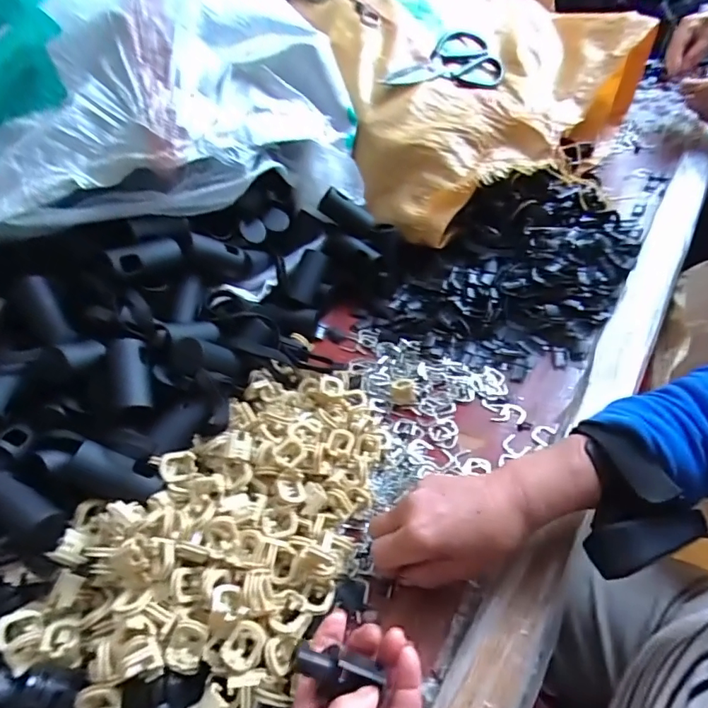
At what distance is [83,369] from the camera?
379 mm

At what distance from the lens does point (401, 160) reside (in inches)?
23.59

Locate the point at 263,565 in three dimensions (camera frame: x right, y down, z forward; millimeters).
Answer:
(-62, 145, 336)

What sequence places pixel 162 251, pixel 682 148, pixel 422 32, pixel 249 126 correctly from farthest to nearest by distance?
pixel 682 148, pixel 422 32, pixel 249 126, pixel 162 251

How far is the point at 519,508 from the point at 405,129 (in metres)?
0.47

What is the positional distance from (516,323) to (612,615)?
0.27 metres

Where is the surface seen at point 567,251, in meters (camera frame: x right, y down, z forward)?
(0.241, -0.115, 0.555)

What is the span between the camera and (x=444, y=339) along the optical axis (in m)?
0.50

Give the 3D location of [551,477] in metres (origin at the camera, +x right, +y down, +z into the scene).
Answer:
(0.125, 0.078, 0.312)

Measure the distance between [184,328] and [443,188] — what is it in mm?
334

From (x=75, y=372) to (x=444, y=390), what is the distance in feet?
1.04

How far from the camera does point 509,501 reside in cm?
30.9

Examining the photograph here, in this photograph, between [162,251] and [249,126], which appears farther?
[249,126]

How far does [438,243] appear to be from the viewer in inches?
22.77

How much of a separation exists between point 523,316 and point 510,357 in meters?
0.05

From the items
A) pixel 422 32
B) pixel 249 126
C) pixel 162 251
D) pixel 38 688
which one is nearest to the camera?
pixel 38 688

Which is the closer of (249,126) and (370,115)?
(249,126)

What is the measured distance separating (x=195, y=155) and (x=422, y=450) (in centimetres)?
32.7

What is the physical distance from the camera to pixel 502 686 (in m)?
0.30

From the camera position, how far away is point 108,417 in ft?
1.25

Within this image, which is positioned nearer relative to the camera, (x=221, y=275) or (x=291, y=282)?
(x=221, y=275)

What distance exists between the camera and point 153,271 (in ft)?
1.43

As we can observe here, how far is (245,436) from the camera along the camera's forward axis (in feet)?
1.25
